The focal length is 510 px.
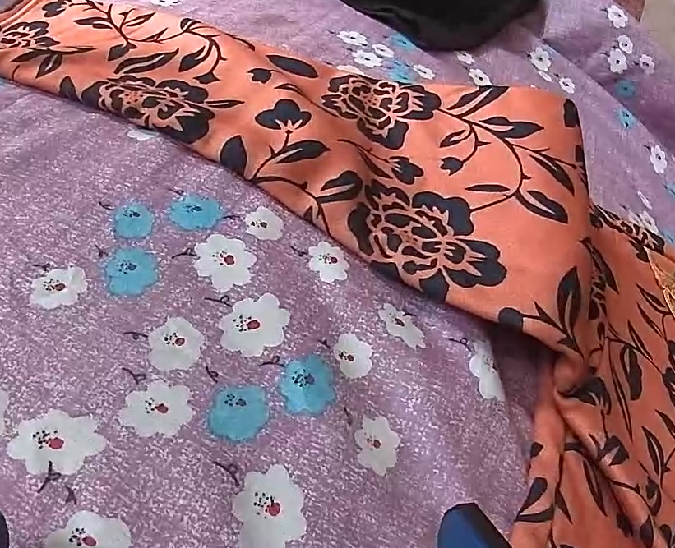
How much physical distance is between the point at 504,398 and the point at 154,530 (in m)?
0.138

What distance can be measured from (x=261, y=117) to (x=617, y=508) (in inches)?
9.45

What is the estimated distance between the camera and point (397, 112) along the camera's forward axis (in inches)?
11.17

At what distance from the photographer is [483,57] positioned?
0.447 meters

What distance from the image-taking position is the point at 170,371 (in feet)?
0.479

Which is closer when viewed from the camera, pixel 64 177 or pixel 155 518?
pixel 155 518

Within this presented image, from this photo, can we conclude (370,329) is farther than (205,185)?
No

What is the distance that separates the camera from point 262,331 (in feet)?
0.553

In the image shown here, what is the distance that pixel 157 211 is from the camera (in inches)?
7.46

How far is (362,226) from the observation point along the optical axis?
21.1cm

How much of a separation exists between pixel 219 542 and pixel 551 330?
13.4 centimetres

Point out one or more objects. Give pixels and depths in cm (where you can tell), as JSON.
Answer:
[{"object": "flowered sheet", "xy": [100, 332], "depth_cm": 14.6}, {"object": "orange blouse", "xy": [659, 455]}]

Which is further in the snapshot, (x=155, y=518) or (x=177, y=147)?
(x=177, y=147)

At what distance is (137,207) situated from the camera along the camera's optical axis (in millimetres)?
187

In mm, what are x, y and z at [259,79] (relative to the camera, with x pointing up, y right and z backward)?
(106, -37, -257)

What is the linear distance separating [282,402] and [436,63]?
13.58 inches

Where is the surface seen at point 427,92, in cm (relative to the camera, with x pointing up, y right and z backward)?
(11.0, 5.8, -29.0)

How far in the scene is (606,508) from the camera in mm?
169
